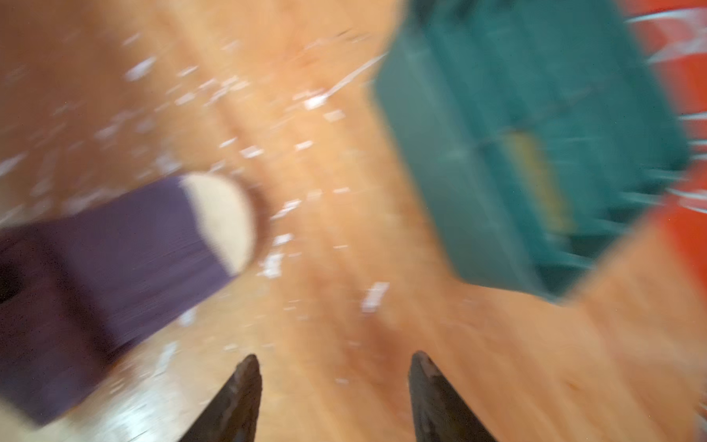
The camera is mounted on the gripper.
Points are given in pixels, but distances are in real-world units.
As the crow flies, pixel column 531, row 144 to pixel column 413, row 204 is 5 inches.
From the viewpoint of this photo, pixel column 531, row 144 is 10 inches away.
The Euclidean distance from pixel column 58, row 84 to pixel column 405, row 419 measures 14 inches.
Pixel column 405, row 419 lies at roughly 9 inches from the camera.
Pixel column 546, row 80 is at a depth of 11 inches.
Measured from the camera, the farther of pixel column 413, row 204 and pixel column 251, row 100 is pixel column 413, row 204.
